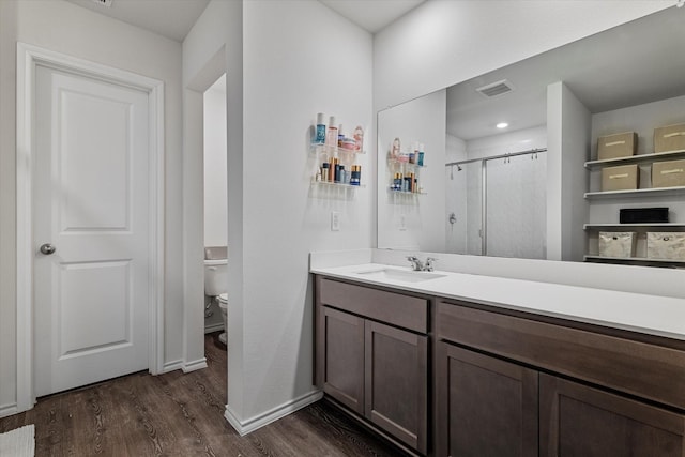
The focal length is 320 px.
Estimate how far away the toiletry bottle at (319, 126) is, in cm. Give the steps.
Edges: (322, 113), (319, 144)
Real size ≈ 19.6 cm
Apparent size = √((322 - 319)² + (144 - 113)²) = 31 px
Depth = focal length × real size / apparent size = 320 × 19.6 / 31 = 202.3 cm
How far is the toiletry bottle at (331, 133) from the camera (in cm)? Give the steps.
Edges: (333, 116), (331, 147)
Real size ≈ 20.3 cm
Apparent size = √((333 - 331)² + (147 - 116)²) = 31 px
Depth = focal length × real size / apparent size = 320 × 20.3 / 31 = 209.5 cm
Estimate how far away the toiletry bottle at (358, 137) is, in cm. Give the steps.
Edges: (358, 125), (358, 152)
Real size ≈ 19.0 cm
Apparent size = 152 - 125 = 27 px
Depth = focal length × real size / apparent size = 320 × 19.0 / 27 = 225.2 cm
